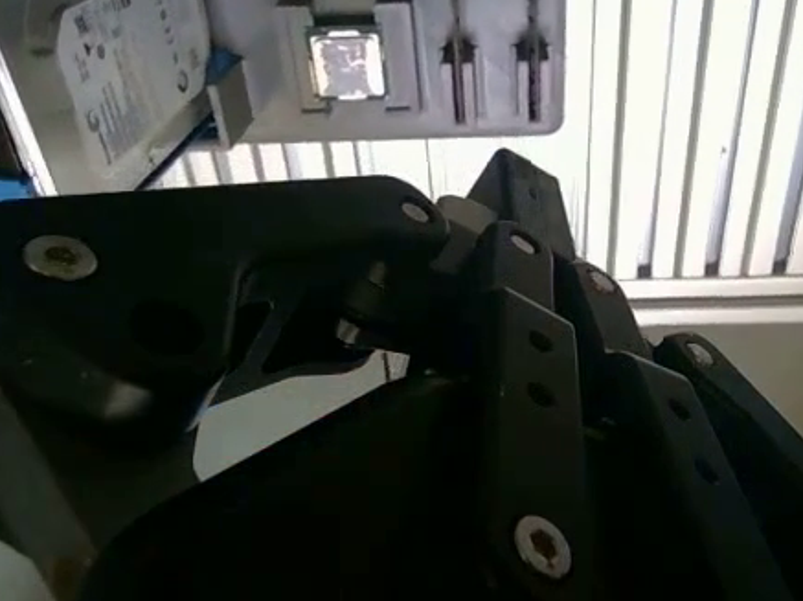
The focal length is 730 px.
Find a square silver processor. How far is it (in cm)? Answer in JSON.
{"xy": [346, 54], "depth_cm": 34.3}
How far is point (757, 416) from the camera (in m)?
0.106
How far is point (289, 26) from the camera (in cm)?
34.0
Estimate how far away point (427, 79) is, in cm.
35.8
